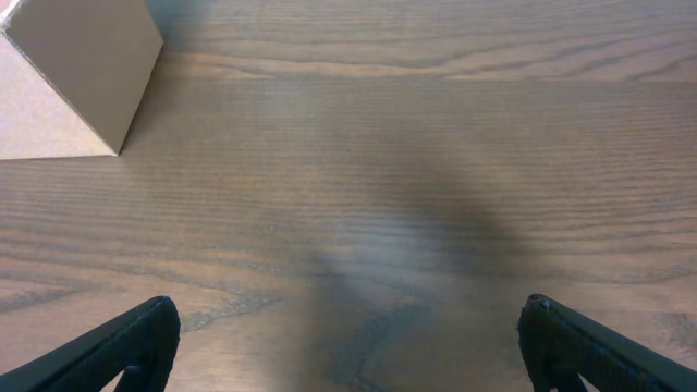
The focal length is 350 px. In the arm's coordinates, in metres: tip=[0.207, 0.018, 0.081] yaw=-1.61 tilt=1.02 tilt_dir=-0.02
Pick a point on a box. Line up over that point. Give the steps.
Box: pixel (81, 45)
Spot straight below the gripper: (352, 371)
Offset right in the picture: about -0.164 m
Offset up in the picture: about 0.172 m
Picture right, in the arm's axes = (cos(yaw), sin(yaw)) = (cos(-1.61), sin(-1.61)) = (-0.039, -0.999)
Picture up, in the arm's axes = (-sin(yaw), cos(yaw)) = (0.999, -0.039)
Move = offset right * picture right + offset up * picture up = -0.164 * (-0.039, -0.999) + 0.172 * (0.999, -0.039) = (0.178, 0.157) m
Target = tip + move = (0.207, 0.018) + (0.178, 0.157) = (0.385, 0.175) m
Distance to move = sqrt(0.178^2 + 0.157^2) = 0.237 m
Lined up already (within 0.02 m)? 0.237 >= 0.02, so no
